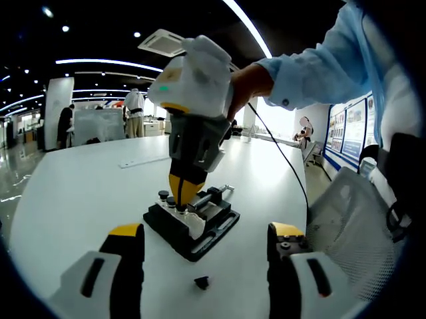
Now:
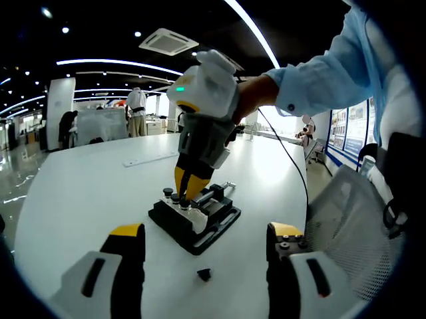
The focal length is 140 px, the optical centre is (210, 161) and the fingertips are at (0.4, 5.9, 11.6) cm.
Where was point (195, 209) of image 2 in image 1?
[192, 213]
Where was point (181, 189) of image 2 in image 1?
[178, 192]
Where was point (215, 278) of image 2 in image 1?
[213, 285]
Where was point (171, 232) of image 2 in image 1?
[167, 238]
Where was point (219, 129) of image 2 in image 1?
[213, 129]
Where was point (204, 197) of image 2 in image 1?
[202, 201]
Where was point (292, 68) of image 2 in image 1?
[286, 58]
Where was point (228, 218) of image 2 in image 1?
[227, 223]
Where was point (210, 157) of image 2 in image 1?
[203, 160]
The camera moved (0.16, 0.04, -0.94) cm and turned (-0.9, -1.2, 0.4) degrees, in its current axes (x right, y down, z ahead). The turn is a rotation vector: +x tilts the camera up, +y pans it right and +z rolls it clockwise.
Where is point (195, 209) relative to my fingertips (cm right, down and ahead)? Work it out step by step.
In image 1: (192, 213)
Lens distortion: small
Without the rotation = (192, 213) rotated by (0.9, 1.2, -0.4) degrees = (195, 211)
Shift in y = 211 - 209 = 2 px, too small to triangulate
Depth: about 21.6 cm
Right of the camera: about -2.5 cm
Down from the camera: about 7.6 cm
Offset = (right, down, depth) - fingertips = (-2.5, 7.6, 21.6) - (0.4, 5.9, 11.6) = (-2.9, 1.7, 10.0) cm
Between the fingers? no
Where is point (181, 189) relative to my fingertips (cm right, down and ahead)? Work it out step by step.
In image 1: (178, 192)
Lens distortion: small
Without the rotation = (178, 192) rotated by (0.9, 1.2, -0.4) degrees = (181, 190)
Shift in y = 190 - 189 = 1 px, too small to triangulate
Depth: about 22.3 cm
Right of the camera: about -4.8 cm
Down from the camera: about 4.6 cm
Offset = (right, down, depth) - fingertips = (-4.8, 4.6, 22.3) - (0.4, 5.9, 11.6) = (-5.2, -1.3, 10.7) cm
Between the fingers? no
